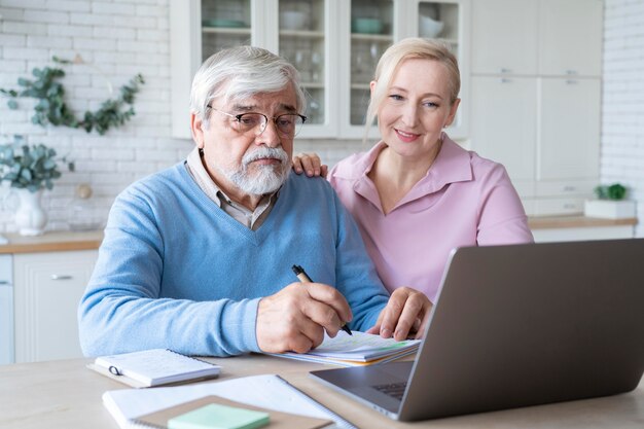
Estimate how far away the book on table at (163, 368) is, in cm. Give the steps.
Opposite edges: (89, 366), (220, 373)
True span ≈ 23.3 cm
Span in pixels = √((220 - 89)² + (373 - 366)²) = 131 px
Focal length ≈ 830 px
Depth = focal length × true span / span in pixels = 830 × 23.3 / 131 = 147.6 cm
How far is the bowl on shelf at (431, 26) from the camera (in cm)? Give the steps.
Opposite edges: (418, 26), (444, 26)
True span ≈ 15.2 cm
Span in pixels = 444 - 418 = 26 px
Depth = focal length × true span / span in pixels = 830 × 15.2 / 26 = 485.2 cm
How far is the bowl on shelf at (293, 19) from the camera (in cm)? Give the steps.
Opposite edges: (279, 19), (307, 19)
True span ≈ 15.4 cm
Span in pixels = 307 - 279 = 28 px
Depth = focal length × true span / span in pixels = 830 × 15.4 / 28 = 456.5 cm
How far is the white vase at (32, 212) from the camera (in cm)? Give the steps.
Opposite edges: (26, 188), (26, 236)
True span ≈ 23.7 cm
Span in pixels = 236 - 188 = 48 px
Depth = focal length × true span / span in pixels = 830 × 23.7 / 48 = 409.8 cm
